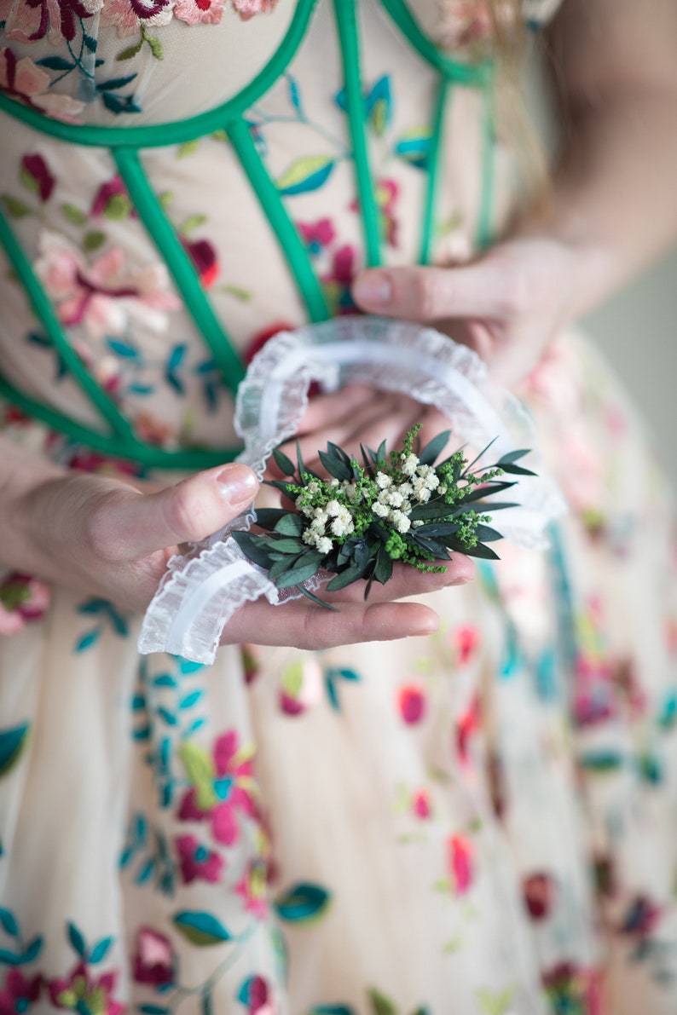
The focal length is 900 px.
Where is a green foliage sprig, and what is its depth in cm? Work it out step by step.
Pixel: (379, 514)
Endpoints: (239, 544), (533, 473)
Apparent size = √((533 − 239)² + (544 − 473)²) = 302 px
Real size ≈ 10.0 cm
Distance = focal length × real size ÷ apparent size = 900 × 10.0 ÷ 302 = 29.8 cm
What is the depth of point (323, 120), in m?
0.356
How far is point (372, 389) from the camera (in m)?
0.393
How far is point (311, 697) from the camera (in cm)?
37.5
